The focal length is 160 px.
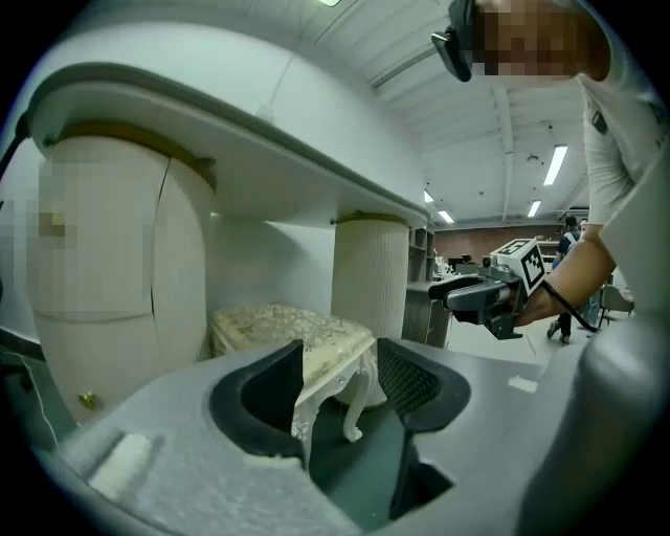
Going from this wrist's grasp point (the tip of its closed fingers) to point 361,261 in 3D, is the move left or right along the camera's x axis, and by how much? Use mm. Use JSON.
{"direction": "right", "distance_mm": 76}

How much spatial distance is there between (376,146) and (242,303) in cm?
155.6

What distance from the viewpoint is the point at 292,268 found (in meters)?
0.787

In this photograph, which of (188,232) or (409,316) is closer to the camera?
(188,232)

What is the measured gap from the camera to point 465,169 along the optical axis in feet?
7.533

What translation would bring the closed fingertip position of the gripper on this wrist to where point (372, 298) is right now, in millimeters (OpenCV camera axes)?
(108, 54, 365)

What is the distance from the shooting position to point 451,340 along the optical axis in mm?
1599

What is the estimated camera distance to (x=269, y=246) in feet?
2.325

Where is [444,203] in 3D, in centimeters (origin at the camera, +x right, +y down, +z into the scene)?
(324.5, -179.5, 398.1)

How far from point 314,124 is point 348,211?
819 millimetres

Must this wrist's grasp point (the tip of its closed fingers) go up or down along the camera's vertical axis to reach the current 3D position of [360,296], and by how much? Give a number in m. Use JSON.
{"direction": "down", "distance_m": 0.049}

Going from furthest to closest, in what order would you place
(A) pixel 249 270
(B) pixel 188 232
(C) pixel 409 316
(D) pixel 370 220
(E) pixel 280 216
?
(C) pixel 409 316 → (A) pixel 249 270 → (E) pixel 280 216 → (D) pixel 370 220 → (B) pixel 188 232

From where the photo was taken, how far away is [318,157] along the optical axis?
0.801ft

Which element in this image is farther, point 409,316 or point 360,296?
point 409,316

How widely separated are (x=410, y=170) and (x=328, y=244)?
60.32 inches

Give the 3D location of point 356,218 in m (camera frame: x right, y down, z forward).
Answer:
(0.071, -0.150, 0.504)

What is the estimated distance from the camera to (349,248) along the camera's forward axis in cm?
51.2

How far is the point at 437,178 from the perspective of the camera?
2882 mm

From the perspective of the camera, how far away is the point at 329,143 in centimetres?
89.3

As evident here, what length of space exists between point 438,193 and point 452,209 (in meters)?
1.344

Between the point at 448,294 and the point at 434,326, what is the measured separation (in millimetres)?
1568

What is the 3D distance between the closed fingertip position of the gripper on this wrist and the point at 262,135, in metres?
0.269

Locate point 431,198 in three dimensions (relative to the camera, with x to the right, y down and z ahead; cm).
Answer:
(215.8, -146.4, 305.6)

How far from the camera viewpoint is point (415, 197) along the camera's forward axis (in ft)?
5.439

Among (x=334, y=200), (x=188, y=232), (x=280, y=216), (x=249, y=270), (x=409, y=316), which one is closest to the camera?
(x=188, y=232)

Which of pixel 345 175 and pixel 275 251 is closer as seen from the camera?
pixel 345 175

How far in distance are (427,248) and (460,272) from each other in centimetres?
207.5
